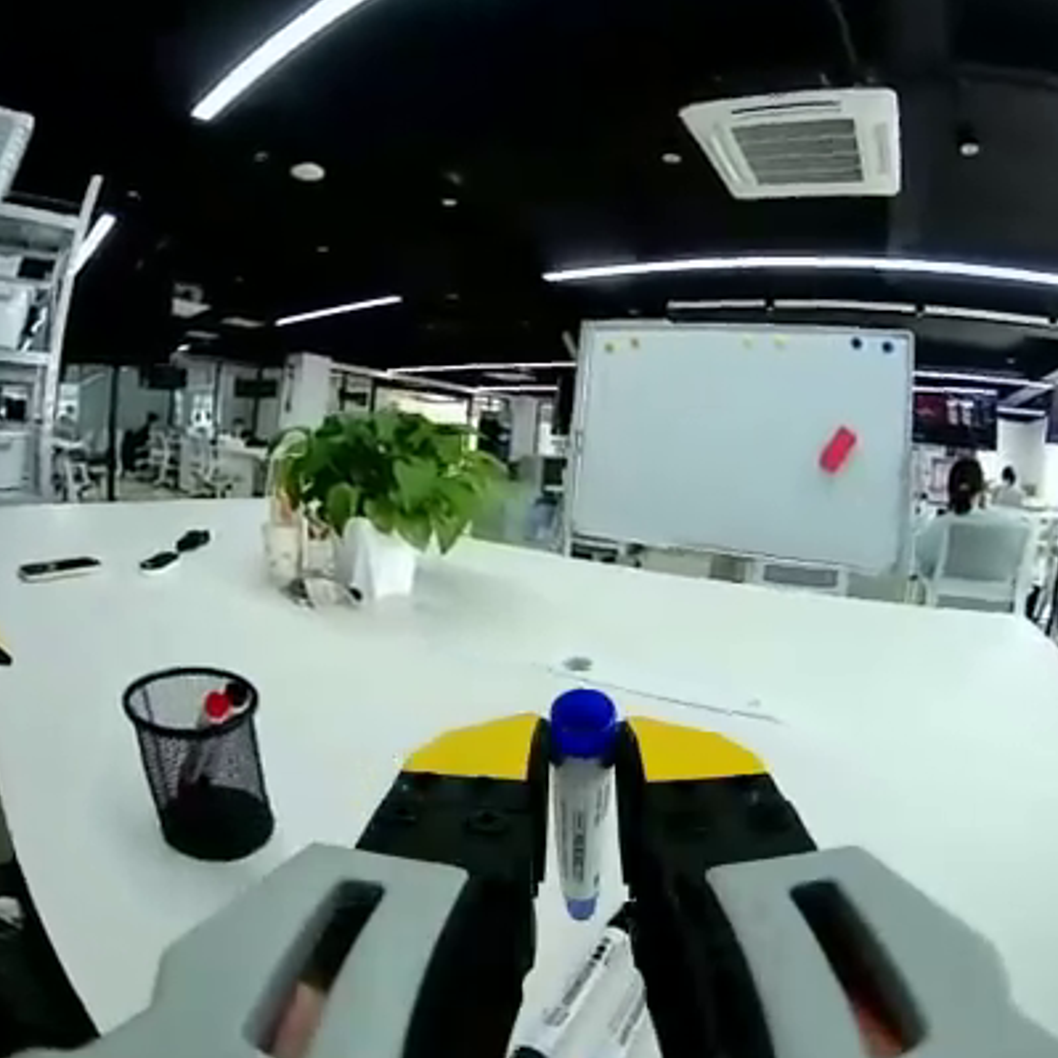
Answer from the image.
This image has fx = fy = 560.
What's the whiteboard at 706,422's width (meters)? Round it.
around 0.58 meters
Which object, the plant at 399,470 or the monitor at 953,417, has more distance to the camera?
the monitor
